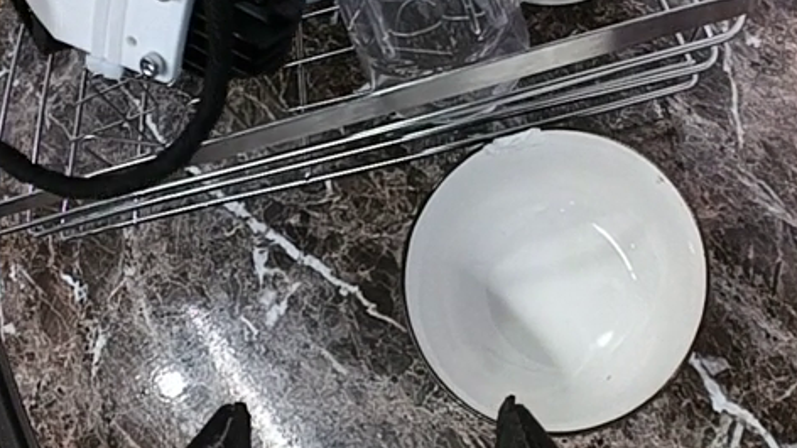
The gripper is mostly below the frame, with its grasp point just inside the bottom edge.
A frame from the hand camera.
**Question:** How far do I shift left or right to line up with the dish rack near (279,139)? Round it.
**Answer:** 3 cm left

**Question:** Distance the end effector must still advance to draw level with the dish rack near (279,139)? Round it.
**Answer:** 12 cm

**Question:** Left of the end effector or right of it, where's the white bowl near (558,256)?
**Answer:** Right

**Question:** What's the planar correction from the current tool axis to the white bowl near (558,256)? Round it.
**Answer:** 8 cm right, 6 cm down

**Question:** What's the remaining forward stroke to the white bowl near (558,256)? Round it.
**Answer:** 13 cm

